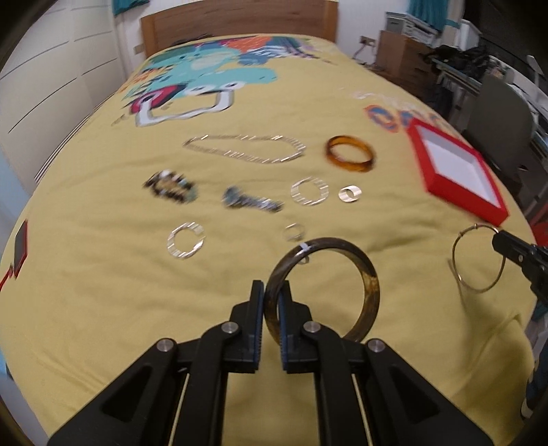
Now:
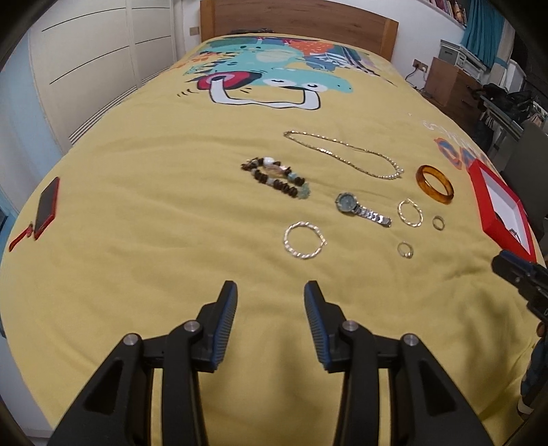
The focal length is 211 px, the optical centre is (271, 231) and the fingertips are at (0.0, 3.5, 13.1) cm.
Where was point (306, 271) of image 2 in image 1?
[184, 269]
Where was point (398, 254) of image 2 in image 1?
[284, 238]
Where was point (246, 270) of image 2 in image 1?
[140, 275]
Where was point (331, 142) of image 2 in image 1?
[227, 140]
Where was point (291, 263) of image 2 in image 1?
[173, 263]
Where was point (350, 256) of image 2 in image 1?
[228, 249]
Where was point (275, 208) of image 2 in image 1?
[165, 216]
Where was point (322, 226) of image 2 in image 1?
[205, 224]
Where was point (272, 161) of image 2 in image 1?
[168, 172]
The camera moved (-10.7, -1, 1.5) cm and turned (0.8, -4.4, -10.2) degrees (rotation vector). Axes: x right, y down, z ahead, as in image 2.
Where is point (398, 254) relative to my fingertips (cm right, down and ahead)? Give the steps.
Same point in image 1: (284, 238)
Lens distortion: too large to triangulate
Estimated depth ≈ 19.4 cm
Right of the camera ≈ 13.6 cm
Down from the camera ≈ 2.5 cm
From the fingertips = (right, down, depth) − fingertips = (13.6, 2.5, 19.4) − (0.0, 3.5, 13.1) = (13.6, -1.0, 6.3) cm
Would the fingertips close on that exact spot? no
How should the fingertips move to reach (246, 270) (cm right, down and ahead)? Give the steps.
Same point in image 1: (140, 275)
Lens distortion: too large to triangulate
Estimated depth ≈ 18.3 cm
Right of the camera = (x − centre x) × depth / focal length = (246 − 271) × 18.3 / 211 = -2.2 cm
Down from the camera = (y − centre y) × depth / focal length = (270 − 231) × 18.3 / 211 = 3.4 cm
From the fingertips = (right, down, depth) − fingertips = (-2.2, 3.4, 18.3) − (0.0, 3.5, 13.1) = (-2.2, -0.1, 5.2) cm
Would the fingertips close on that exact spot? no
